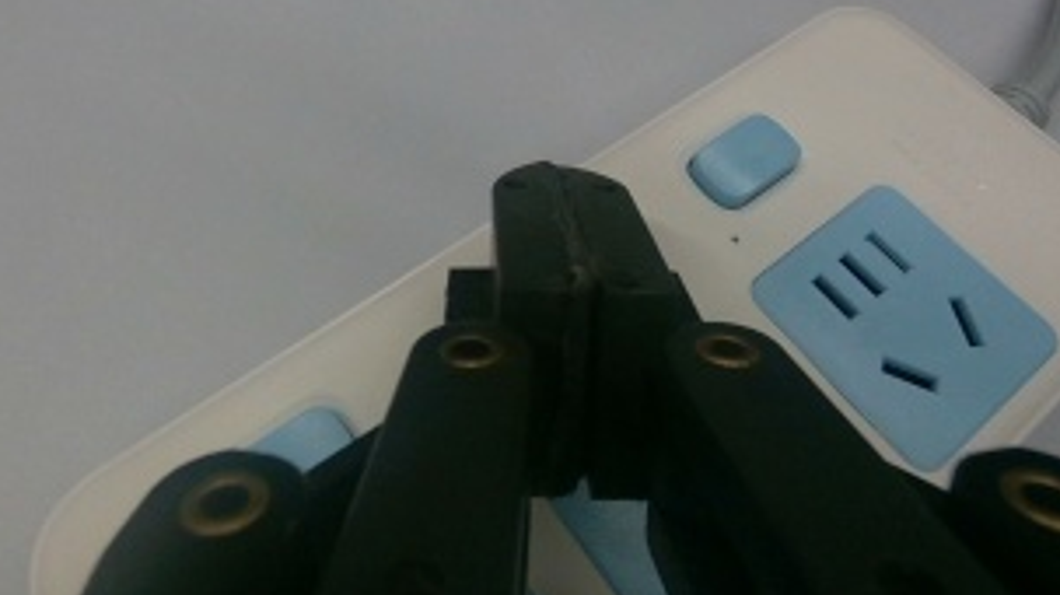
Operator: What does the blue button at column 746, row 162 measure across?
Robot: 1.1 cm.
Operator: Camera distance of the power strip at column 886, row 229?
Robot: 12.0 cm.
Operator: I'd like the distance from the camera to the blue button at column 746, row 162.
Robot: 12.3 cm.
